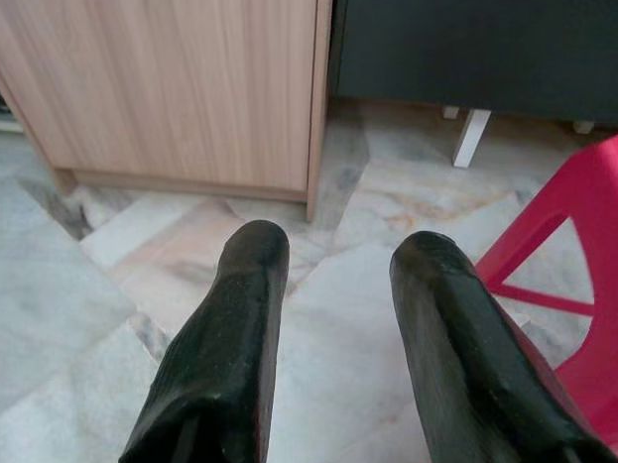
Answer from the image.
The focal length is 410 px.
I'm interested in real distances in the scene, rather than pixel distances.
- Give an estimate of the distance between pixel 126,289 and pixel 356,156. Tell me briefly.
- Straight line: 65.0 centimetres.
- Could you check which is nearer to the camera, pixel 27,13 or pixel 126,289? Tell me briefly.
- It looks like pixel 27,13 is nearer.
- Work out how far pixel 356,156 is from the camera's viewpoint. Tell me briefly.
- The depth is 108.5 centimetres.
- How far does the camera sit from pixel 608,183? Tell me briefly.
- 35.2 centimetres.
- ok so pixel 440,305 and pixel 147,336, which one is further away from the camera in this shot
Tell me briefly.
- Pixel 147,336, it's more distant.
- Taking depth into account, what's the distance between pixel 440,305 and pixel 27,13? Tell me briefly.
- roughly 79.3 centimetres
- What is the distance between the camera and pixel 313,225? Tell me briefly.
- I'd estimate 90.4 centimetres.
